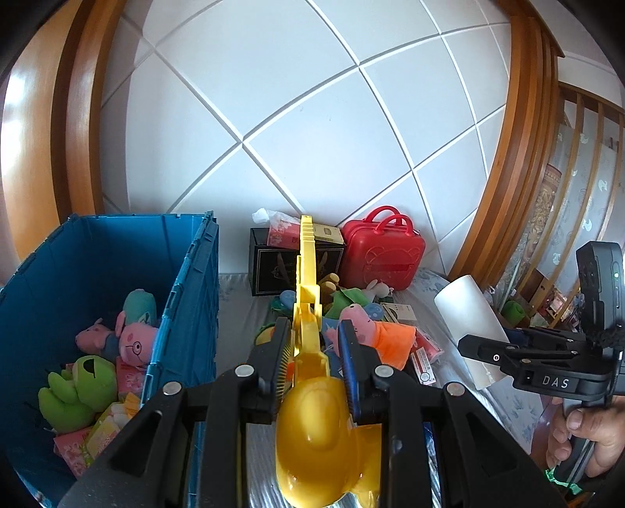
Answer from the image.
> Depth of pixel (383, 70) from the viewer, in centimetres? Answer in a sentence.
Pixel (383, 70) appears at a camera distance of 54.2 centimetres.
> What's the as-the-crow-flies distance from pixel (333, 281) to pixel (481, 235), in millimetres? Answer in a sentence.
Taking depth into account, pixel (333, 281) and pixel (481, 235) are 831 millimetres apart.
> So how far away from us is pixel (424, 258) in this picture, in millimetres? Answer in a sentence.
Looking through the camera, pixel (424, 258) is about 1065 millimetres away.
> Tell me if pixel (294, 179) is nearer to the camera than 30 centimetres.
no
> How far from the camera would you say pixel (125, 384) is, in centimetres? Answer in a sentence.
The camera is separated from pixel (125, 384) by 29.1 centimetres.
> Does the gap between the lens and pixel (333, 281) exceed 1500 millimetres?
no
